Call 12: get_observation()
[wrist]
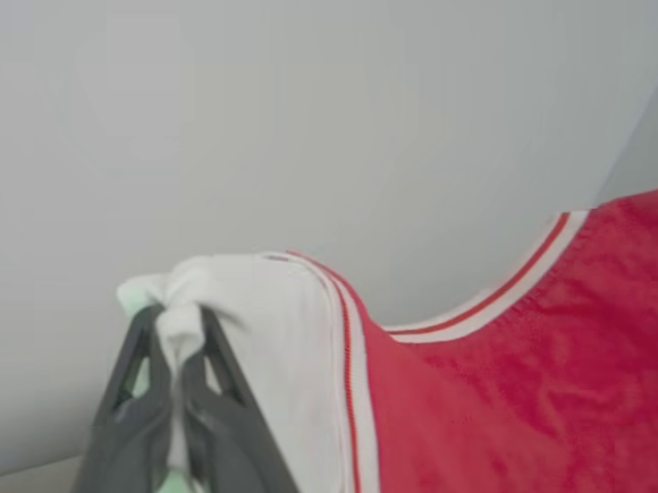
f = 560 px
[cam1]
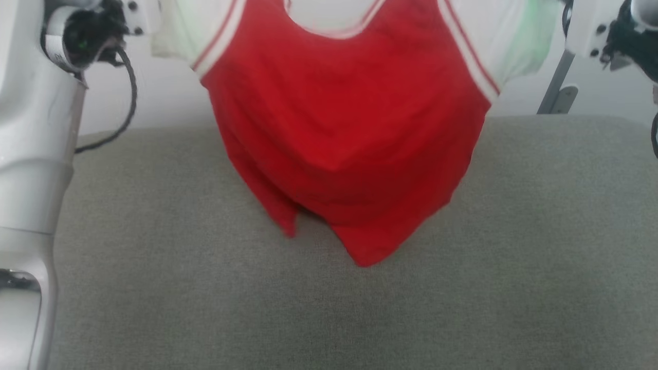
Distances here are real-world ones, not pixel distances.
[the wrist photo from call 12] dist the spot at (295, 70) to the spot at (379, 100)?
0.092 metres
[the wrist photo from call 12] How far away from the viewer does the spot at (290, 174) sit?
0.522 metres
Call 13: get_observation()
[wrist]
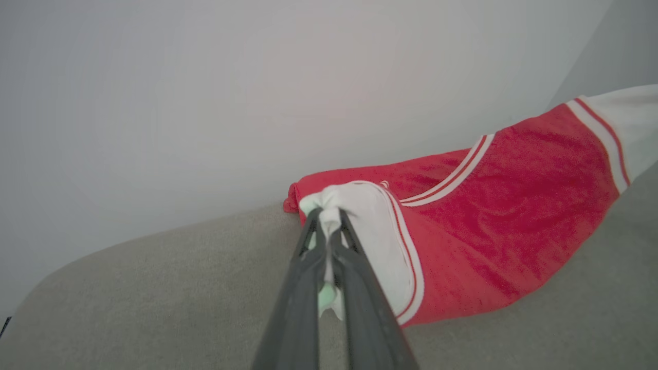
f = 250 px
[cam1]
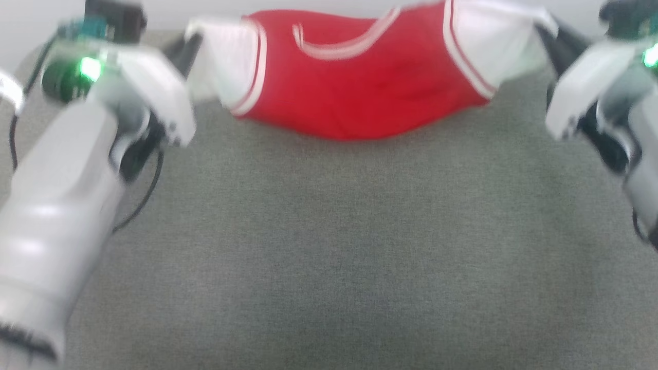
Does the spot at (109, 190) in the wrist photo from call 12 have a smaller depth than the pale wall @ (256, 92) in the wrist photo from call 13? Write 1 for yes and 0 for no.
0
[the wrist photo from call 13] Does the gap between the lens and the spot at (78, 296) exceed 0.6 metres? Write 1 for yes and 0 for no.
0
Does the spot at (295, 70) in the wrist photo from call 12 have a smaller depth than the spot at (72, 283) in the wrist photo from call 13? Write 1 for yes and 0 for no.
0
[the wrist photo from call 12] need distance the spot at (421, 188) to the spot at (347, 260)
0.106 metres
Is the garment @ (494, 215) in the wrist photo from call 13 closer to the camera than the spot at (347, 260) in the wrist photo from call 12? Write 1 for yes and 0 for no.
1
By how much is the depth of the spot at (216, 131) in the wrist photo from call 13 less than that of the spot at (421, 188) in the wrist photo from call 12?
0.257 metres
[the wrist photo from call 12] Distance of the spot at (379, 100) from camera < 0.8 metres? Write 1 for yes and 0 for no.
1
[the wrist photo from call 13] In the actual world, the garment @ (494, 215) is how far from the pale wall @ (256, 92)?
0.324 metres
